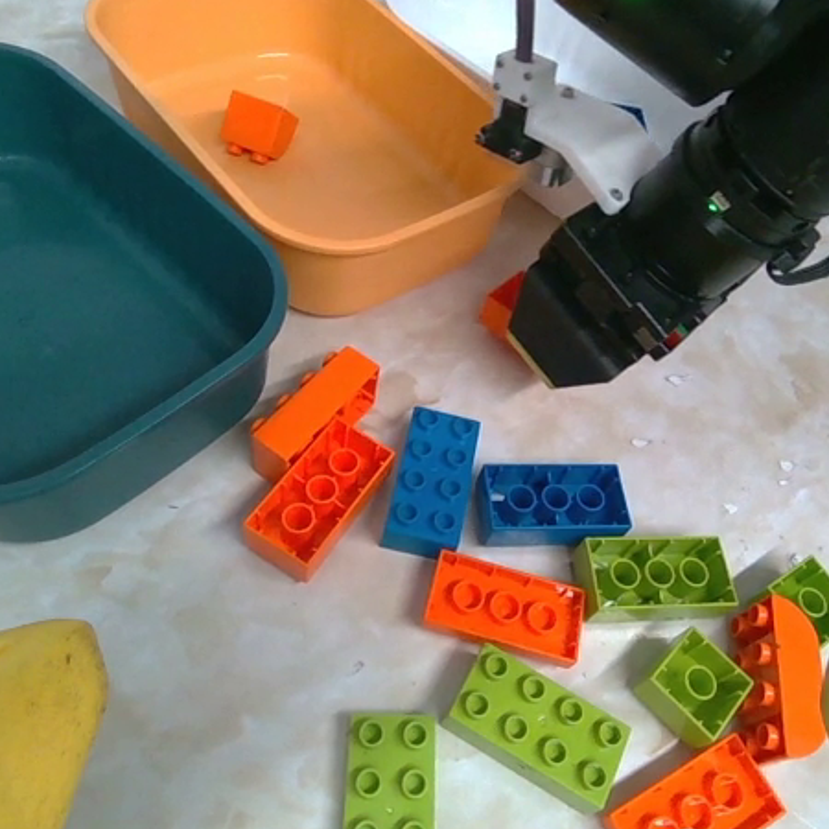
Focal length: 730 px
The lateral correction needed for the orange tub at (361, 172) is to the left.
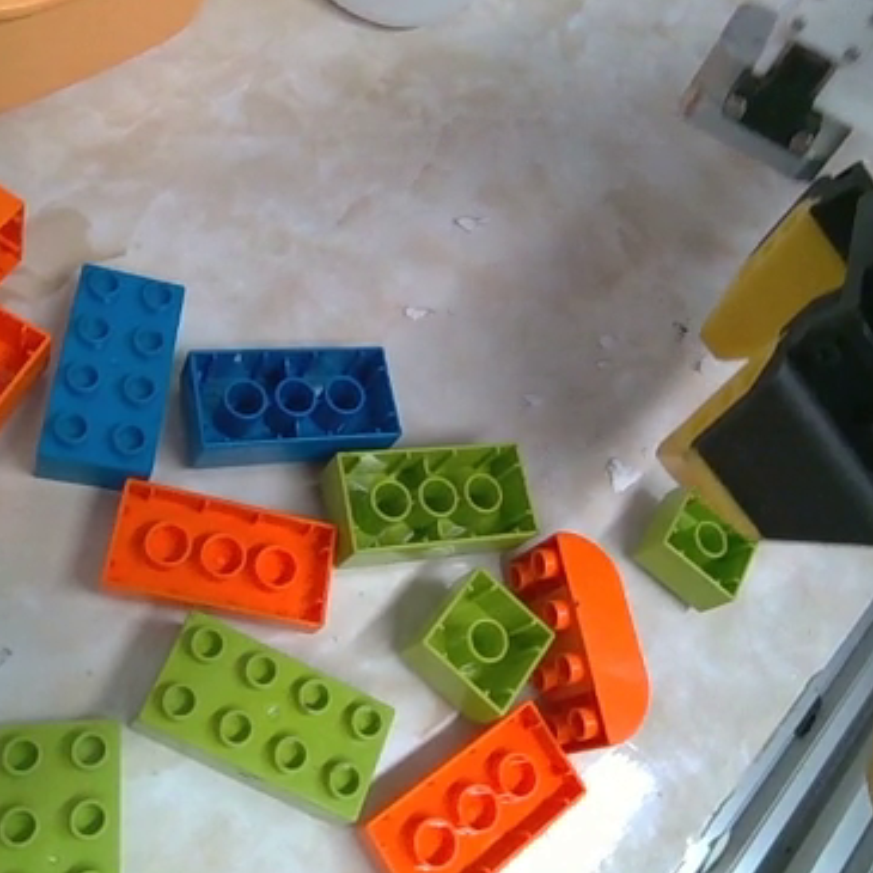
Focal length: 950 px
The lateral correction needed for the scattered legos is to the left.
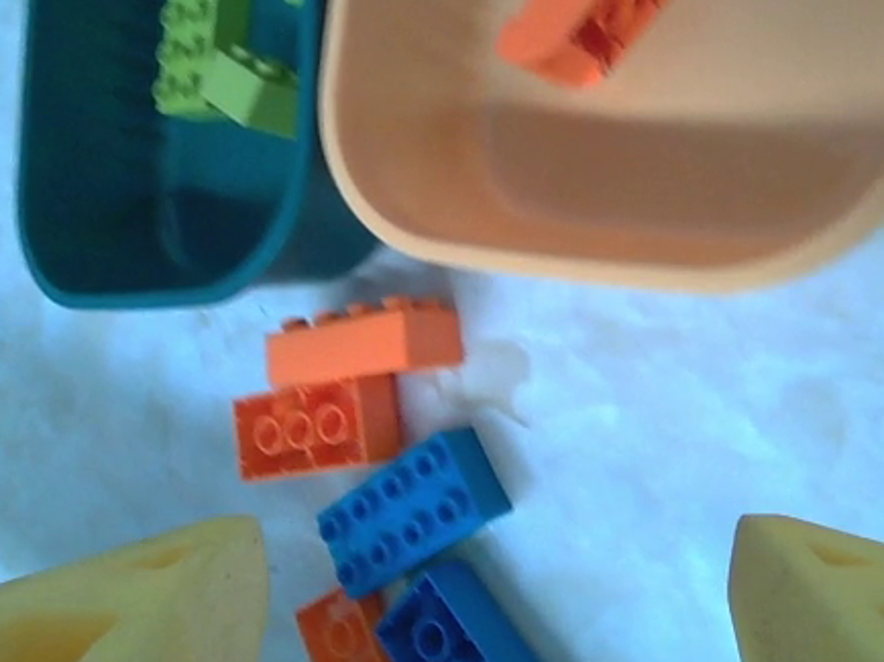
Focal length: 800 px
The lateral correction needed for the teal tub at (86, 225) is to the left.
